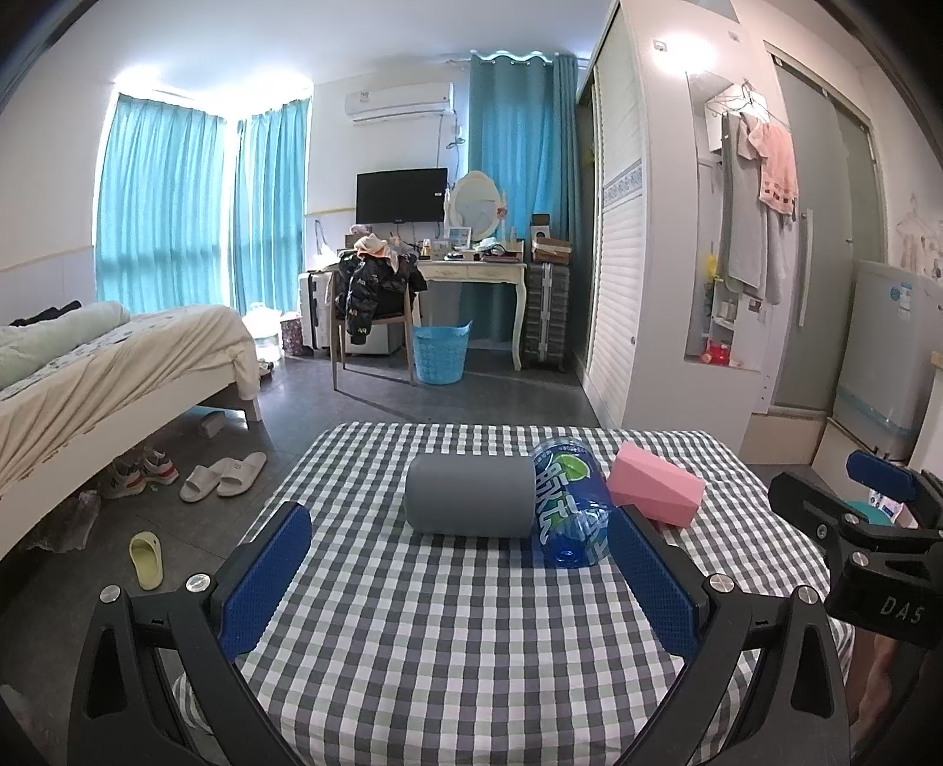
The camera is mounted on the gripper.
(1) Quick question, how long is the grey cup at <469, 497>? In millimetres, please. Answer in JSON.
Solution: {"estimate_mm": 101}
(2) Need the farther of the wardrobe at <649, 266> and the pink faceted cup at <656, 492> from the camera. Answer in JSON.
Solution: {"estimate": "wardrobe"}
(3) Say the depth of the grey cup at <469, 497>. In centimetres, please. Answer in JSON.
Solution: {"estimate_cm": 27.2}
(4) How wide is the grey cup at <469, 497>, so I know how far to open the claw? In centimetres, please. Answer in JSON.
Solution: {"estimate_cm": 6.7}
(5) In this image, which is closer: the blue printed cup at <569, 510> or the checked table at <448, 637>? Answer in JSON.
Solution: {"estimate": "checked table"}
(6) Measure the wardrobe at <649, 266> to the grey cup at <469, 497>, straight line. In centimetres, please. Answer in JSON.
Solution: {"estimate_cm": 112.0}
